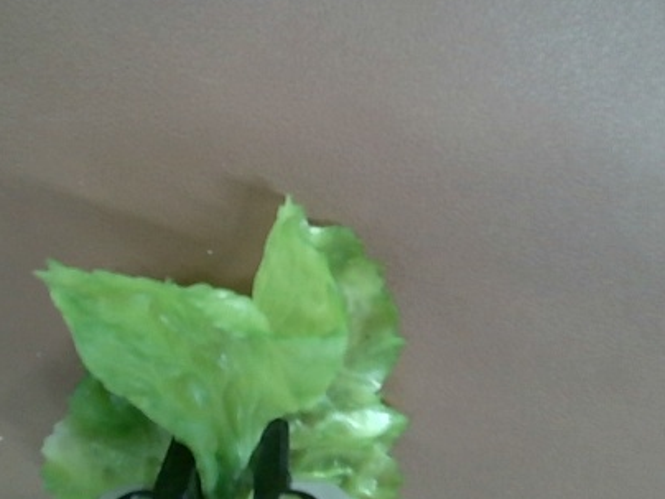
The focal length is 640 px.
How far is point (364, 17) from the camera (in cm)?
13.1
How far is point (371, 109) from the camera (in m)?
0.138
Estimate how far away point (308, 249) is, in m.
0.141
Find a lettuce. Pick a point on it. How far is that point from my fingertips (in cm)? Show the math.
Where the fingertips would meet: pixel (235, 460), depth ≈ 16.4 cm
Lettuce: pixel (198, 364), depth ≈ 13.7 cm
Ahead = object depth − fingertip depth = 13.7 − 16.4 = -2.7 cm
Right of the fingertips ≈ -0.6 cm
Down from the fingertips ≈ -3.0 cm
Distance = √(ahead² + right² + down²) = √((-2.7)² + (-0.6)² + (-3.0)²) = 4.1 cm
